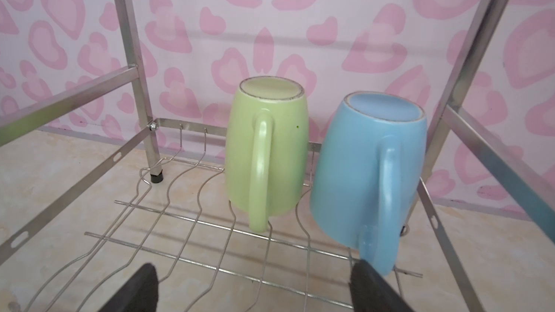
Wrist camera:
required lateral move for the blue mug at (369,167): Right
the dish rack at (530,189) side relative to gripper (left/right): Right
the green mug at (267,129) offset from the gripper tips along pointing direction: 10.8 cm
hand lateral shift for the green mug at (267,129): 1.4 cm right
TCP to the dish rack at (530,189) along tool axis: 3.9 cm
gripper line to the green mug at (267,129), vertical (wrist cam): 0.6 cm up
